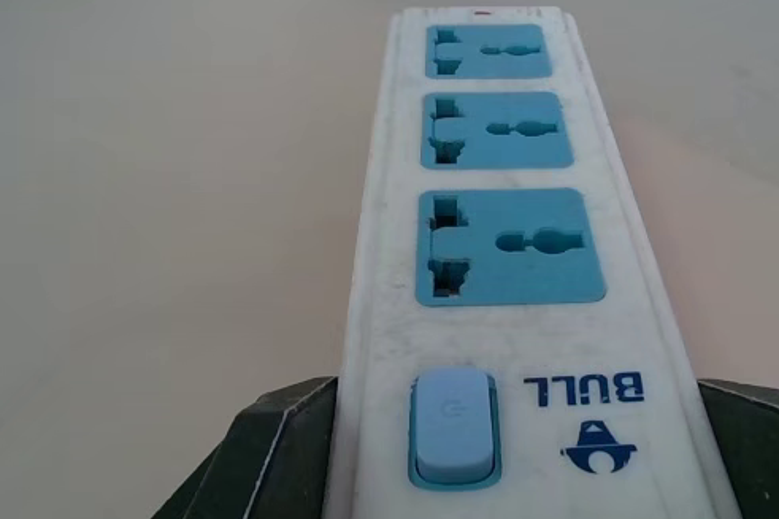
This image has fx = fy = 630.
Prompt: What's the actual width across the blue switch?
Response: The blue switch measures 12 mm across.

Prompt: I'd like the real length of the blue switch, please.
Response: Physically, the blue switch is about 17 mm in length.

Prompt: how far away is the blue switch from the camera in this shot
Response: Seen from the camera, the blue switch lies at a depth of 84 mm.

